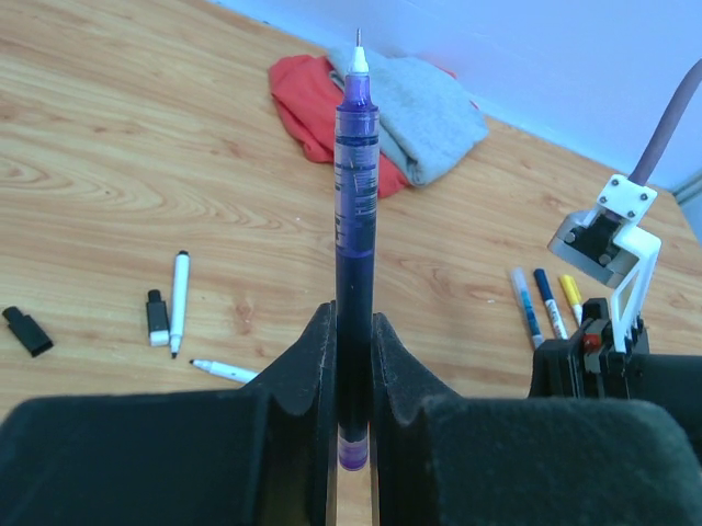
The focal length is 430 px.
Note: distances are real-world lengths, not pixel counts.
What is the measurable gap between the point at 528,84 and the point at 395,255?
1.393ft

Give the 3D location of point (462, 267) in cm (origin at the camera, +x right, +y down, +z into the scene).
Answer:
(11.5, 0.1, 47.0)

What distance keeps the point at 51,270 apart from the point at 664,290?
746 millimetres

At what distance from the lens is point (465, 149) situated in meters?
0.55

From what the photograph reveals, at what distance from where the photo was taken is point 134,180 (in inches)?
14.10

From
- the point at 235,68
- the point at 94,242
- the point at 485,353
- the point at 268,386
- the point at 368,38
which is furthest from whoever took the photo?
the point at 368,38

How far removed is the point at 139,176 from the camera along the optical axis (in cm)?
36.3

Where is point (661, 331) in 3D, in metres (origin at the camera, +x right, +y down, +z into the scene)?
(0.409, 0.087, 0.569)

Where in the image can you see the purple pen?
[354, 197]

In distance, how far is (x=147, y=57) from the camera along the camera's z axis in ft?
1.44

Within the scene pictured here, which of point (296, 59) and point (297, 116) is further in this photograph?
point (296, 59)

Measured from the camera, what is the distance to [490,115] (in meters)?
0.70

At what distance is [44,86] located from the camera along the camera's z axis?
36.9 centimetres

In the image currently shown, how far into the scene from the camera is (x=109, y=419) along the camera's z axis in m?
0.03

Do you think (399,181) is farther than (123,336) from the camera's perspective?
Yes

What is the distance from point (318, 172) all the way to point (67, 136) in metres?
0.23

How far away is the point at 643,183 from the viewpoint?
19.5 cm

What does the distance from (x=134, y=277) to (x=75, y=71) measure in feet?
0.74
